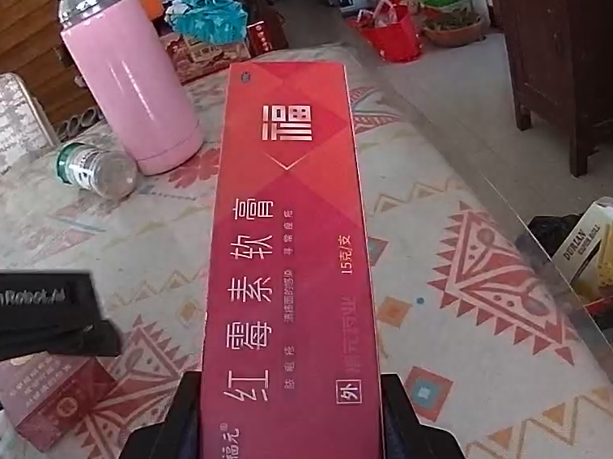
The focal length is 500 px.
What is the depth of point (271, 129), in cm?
14.4
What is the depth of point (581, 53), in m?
1.08
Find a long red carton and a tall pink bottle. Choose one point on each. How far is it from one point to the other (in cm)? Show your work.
Long red carton: pixel (289, 354), depth ≈ 10.8 cm
Tall pink bottle: pixel (109, 36), depth ≈ 32.5 cm
Offset across the image ≈ 22.7 cm
Depth offset = 32.5 − 10.8 = 21.7 cm
Straight-line distance = √(offset across the image² + depth offset²) = √(22.7² + 21.7²) = 31.4 cm
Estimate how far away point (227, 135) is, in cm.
14.3
